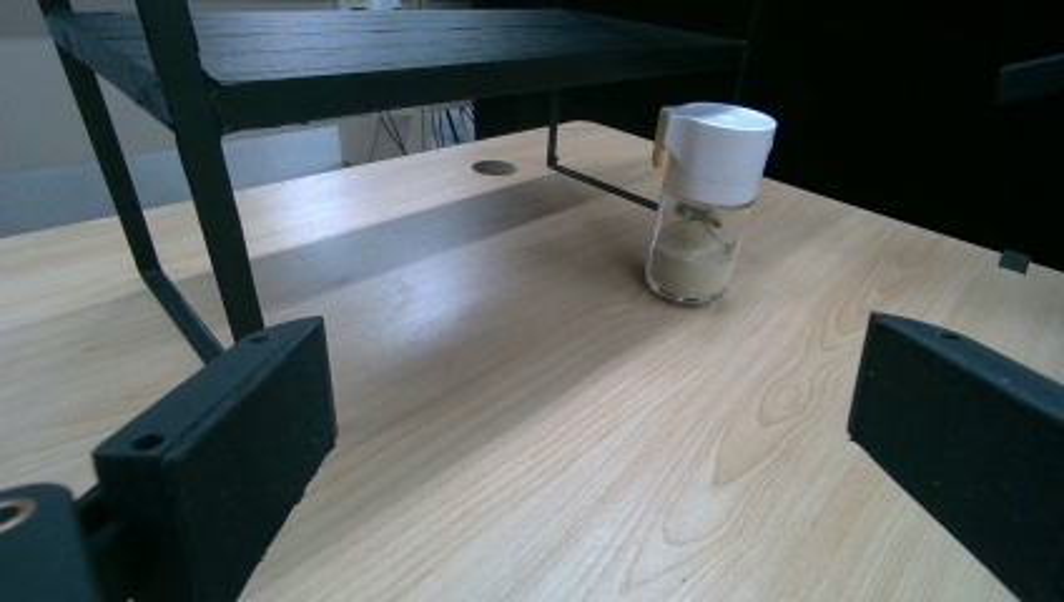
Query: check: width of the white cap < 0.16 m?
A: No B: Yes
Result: B
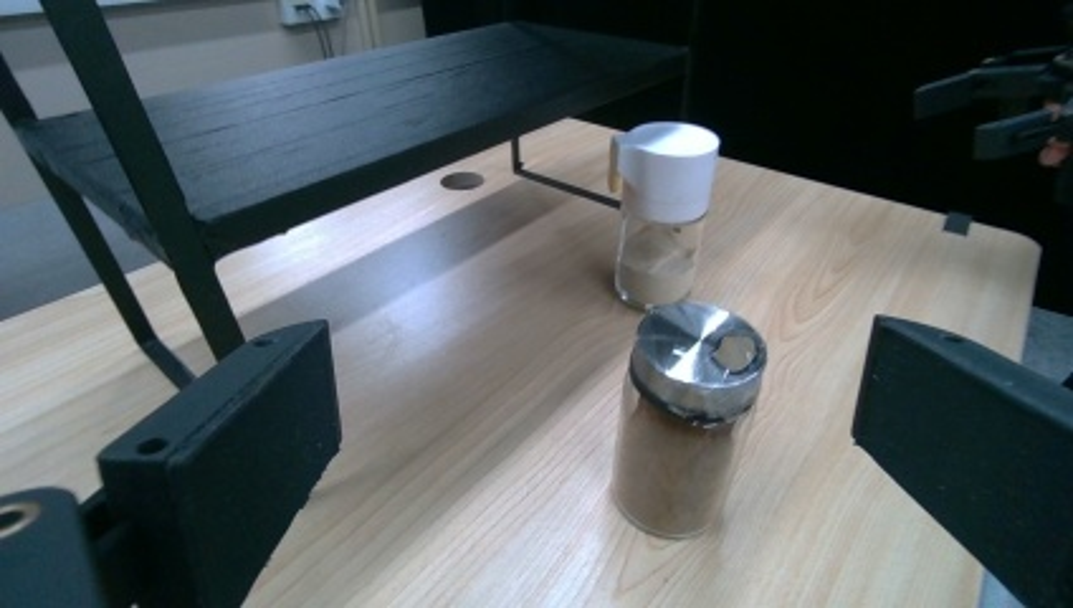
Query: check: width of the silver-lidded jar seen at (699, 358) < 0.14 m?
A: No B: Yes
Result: B
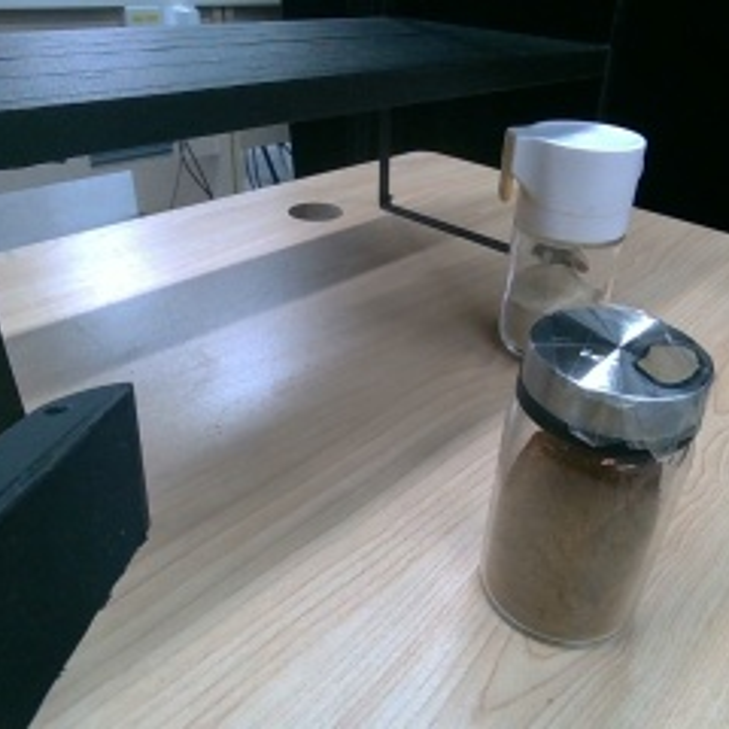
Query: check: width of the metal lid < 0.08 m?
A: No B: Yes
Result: B
